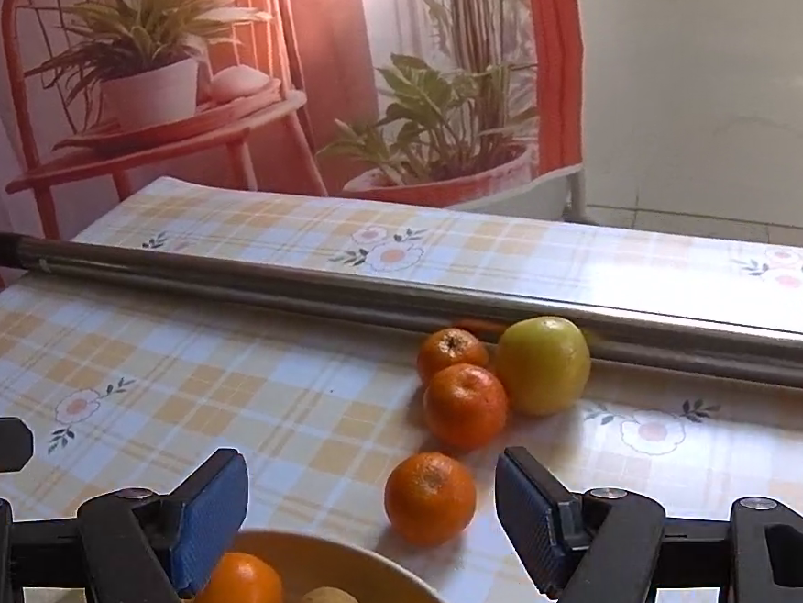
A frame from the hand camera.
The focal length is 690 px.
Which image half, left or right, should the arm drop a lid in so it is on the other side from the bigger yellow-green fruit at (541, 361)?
left
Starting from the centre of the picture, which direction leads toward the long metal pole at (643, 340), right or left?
right
